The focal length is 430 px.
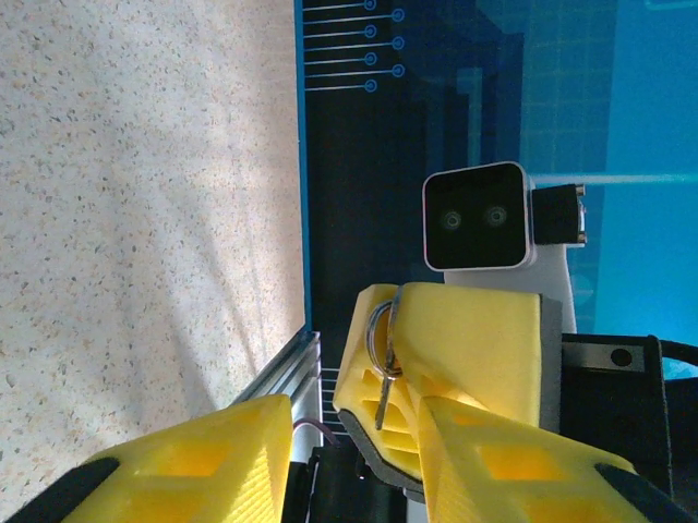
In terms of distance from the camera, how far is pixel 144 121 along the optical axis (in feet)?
0.851

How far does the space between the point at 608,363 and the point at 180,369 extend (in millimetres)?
264

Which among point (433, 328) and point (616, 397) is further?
point (616, 397)

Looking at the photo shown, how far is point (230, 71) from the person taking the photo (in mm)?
371

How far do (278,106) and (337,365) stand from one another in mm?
394

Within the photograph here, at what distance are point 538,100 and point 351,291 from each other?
1.223ft

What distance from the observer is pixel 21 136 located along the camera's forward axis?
180 mm

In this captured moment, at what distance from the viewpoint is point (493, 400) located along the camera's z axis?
8.5 cm

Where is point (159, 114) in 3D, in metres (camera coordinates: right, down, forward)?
(-0.123, -0.095, 0.274)

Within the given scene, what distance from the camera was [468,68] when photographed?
57.8 cm

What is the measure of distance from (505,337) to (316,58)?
2.003ft

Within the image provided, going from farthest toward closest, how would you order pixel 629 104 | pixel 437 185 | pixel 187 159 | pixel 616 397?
pixel 629 104
pixel 187 159
pixel 437 185
pixel 616 397

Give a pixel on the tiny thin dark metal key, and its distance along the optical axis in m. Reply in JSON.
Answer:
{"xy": [384, 394], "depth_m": 0.093}

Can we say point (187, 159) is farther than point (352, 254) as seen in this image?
No

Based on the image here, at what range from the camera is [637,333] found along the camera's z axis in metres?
0.587

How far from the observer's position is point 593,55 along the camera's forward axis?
548 millimetres

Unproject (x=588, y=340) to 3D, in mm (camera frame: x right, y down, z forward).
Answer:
(84, 28, 147)

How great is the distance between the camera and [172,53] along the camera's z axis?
28.6 cm
